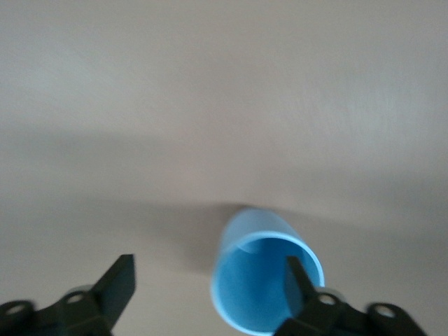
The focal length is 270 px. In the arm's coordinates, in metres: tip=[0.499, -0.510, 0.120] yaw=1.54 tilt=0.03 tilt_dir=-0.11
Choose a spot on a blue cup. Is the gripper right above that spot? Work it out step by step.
Blue cup: pixel (260, 286)
Going straight down, the gripper lands at: (216, 218)
Error right in the picture ~ 0.038 m
Error up in the picture ~ -0.041 m
Picture right, in the arm's axes = (cos(yaw), sin(yaw)) = (cos(1.54), sin(1.54)) = (0.031, 1.000)
Picture up, in the arm's axes = (-sin(yaw), cos(yaw)) = (-1.000, 0.031)
Move = error right * picture right + error up * picture up = 0.038 * (0.031, 1.000) + (-0.041) * (-1.000, 0.031) = (0.042, 0.037) m
New position = tip + move = (0.499, -0.510) + (0.042, 0.037) = (0.541, -0.473) m
Distance to move = sqrt(0.042**2 + 0.037**2) = 0.056 m
Lined up (within 0.02 m)? 0.056 >= 0.02, so no
